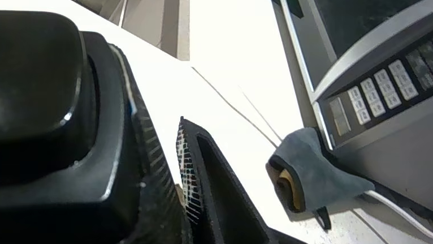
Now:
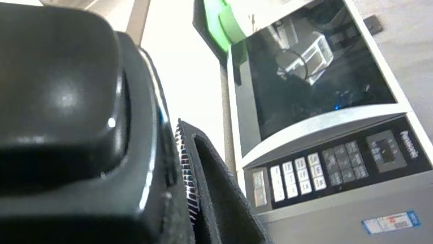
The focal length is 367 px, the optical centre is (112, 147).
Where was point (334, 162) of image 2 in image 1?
[423, 63]
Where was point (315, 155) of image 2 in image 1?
[397, 63]
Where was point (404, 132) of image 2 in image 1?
out of view
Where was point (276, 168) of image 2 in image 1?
[355, 90]
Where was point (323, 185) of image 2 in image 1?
[413, 93]
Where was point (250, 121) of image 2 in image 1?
[318, 49]
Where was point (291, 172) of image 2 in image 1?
[372, 89]
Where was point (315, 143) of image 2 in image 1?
[396, 49]
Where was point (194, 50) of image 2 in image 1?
out of view
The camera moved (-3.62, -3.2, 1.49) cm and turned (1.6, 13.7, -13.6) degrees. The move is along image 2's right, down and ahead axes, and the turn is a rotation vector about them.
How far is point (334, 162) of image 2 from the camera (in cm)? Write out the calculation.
Same point in image 1: (423, 63)
Lens distortion: too large to triangulate
Estimated depth ≈ 52.8 cm
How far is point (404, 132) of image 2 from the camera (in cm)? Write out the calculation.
Same point in image 1: out of view, so can't triangulate
Estimated depth ≈ 48.2 cm
